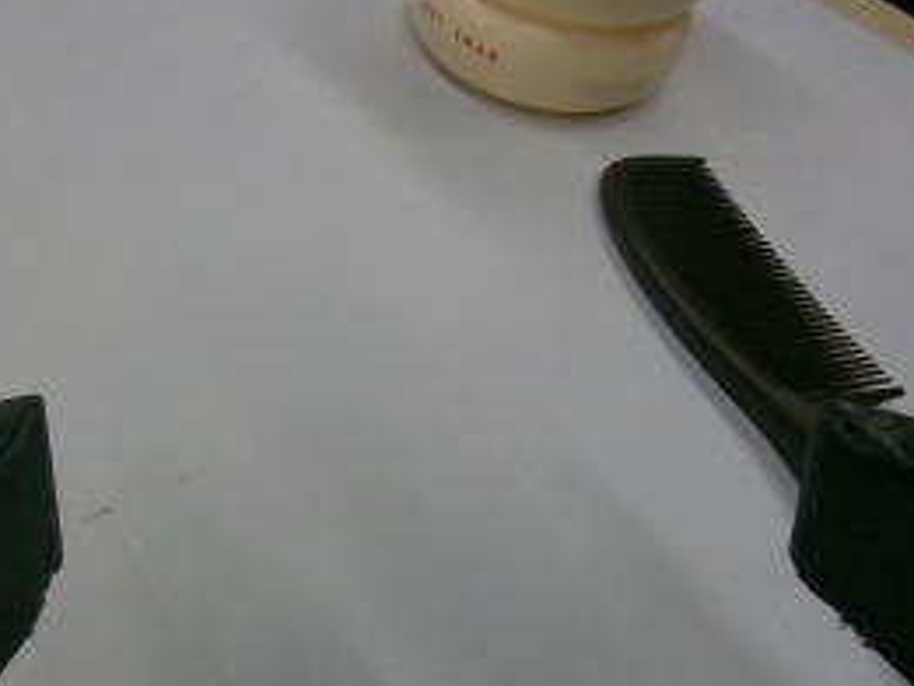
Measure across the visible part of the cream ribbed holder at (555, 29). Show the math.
Actual size ~ 8.7 cm
Edges: (421, 35), (684, 35)
Apparent size = 684 - 421 = 263 px
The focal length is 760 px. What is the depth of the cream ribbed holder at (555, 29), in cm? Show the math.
Depth = focal length * actual size / apparent size = 760 * 8.7 / 263 = 25.1 cm
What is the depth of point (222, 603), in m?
0.156
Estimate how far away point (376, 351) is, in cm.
19.8
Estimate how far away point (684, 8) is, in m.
0.237
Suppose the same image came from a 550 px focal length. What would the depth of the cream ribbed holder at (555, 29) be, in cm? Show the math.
Depth = focal length * actual size / apparent size = 550 * 8.7 / 263 = 18.2 cm
